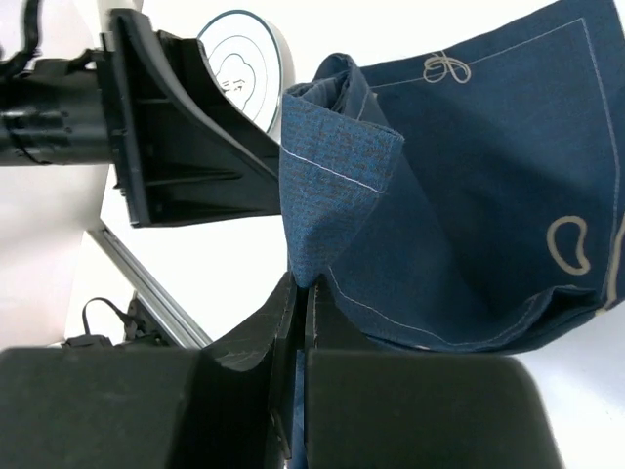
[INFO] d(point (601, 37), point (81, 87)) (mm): 333
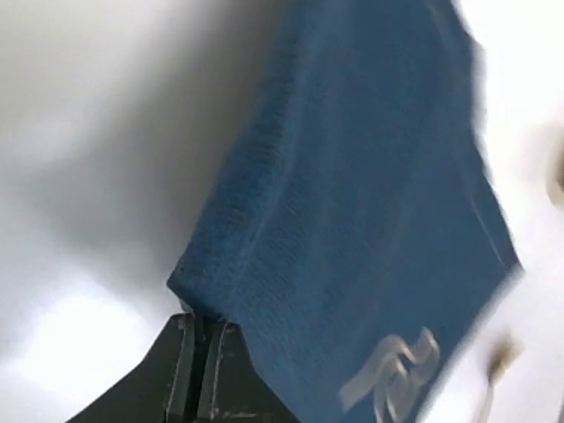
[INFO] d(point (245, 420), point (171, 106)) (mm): 164
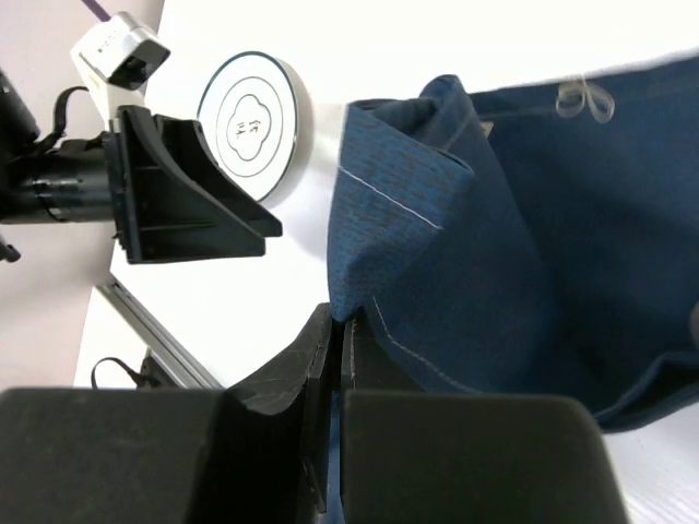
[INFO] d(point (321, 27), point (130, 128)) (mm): 267
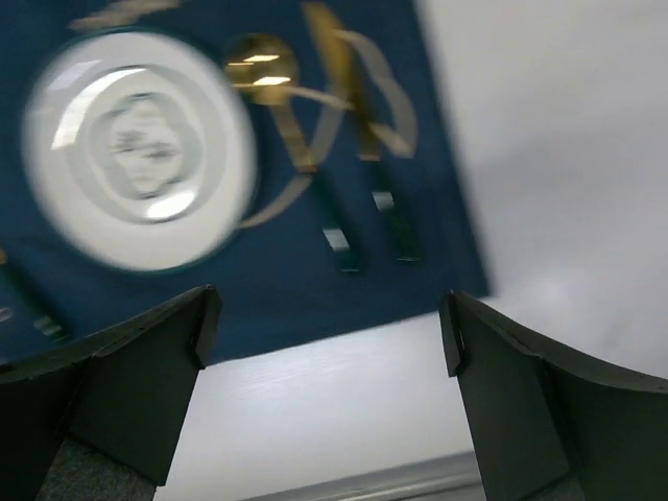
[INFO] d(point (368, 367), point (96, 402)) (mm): 269
